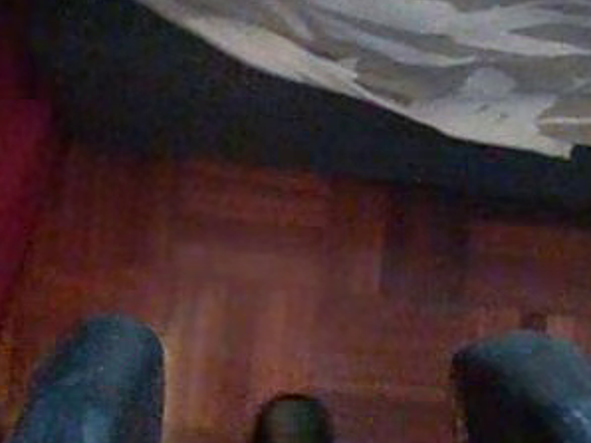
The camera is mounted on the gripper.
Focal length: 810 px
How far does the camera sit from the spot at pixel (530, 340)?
92 mm

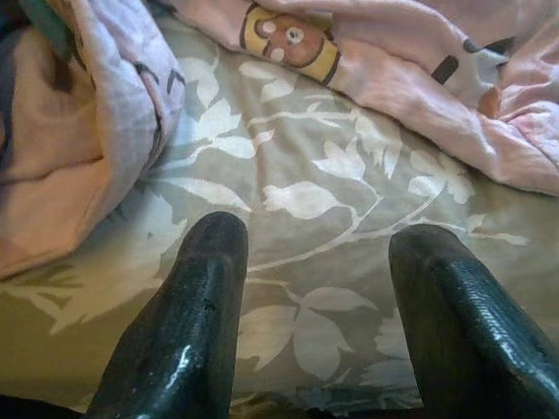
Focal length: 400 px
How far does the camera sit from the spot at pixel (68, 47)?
196 mm

